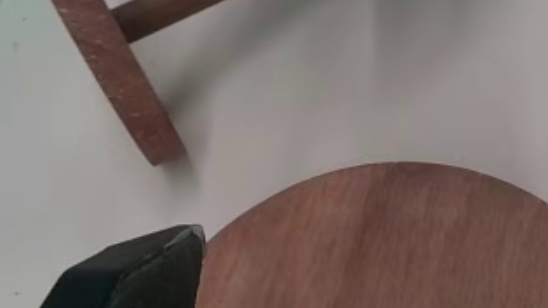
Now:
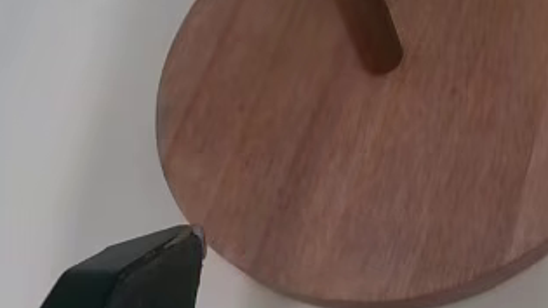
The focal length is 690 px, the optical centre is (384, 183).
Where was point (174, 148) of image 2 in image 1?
out of view
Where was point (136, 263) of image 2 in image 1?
on the gripper
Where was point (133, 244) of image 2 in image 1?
on the gripper
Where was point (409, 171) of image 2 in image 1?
out of view
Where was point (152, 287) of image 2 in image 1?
on the gripper
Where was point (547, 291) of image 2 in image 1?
out of view
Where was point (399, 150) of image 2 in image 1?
out of view
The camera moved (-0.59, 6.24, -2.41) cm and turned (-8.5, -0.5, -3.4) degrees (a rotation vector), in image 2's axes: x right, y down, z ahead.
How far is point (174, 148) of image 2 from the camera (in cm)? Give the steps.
Same point in image 1: out of view, so can't triangulate
Depth ≈ 20.1 cm
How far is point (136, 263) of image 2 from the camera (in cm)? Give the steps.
Same point in image 1: it moves with the camera, so can't triangulate
Depth ≈ 8.1 cm
